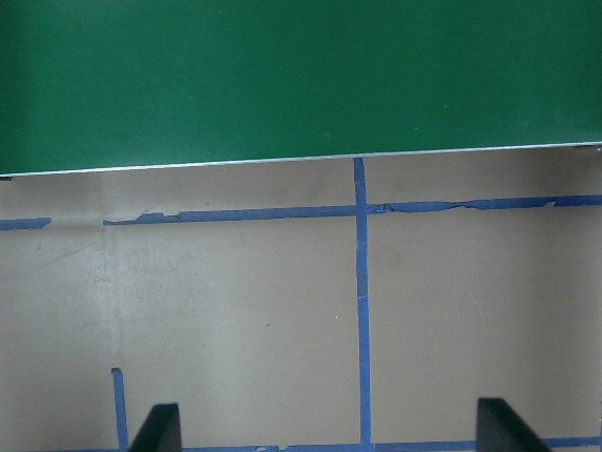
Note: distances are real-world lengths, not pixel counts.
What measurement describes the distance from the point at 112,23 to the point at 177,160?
11.8cm

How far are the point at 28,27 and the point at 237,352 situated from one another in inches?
13.24

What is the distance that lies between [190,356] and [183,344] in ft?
0.048

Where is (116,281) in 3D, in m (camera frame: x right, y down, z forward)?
(-0.181, 0.054, 0.472)

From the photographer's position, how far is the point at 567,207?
460mm

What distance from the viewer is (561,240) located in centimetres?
46.3

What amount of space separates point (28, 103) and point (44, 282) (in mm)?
179

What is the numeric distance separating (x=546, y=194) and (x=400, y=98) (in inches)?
7.27

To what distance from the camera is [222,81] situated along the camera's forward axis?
1.260 feet

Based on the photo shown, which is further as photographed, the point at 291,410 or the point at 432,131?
the point at 291,410

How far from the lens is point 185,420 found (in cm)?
48.5

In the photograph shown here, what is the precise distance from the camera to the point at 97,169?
39.2 centimetres

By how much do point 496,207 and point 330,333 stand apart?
198 mm

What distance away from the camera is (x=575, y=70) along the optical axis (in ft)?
1.242

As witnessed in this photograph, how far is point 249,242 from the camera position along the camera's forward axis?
0.467m

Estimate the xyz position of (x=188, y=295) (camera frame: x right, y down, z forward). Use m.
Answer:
(-0.110, 0.068, 0.473)

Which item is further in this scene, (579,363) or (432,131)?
(579,363)

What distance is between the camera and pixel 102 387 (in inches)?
19.01

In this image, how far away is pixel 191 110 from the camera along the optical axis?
0.386 metres

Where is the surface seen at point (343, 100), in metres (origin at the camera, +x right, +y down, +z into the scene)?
(0.033, -0.098, 0.383)
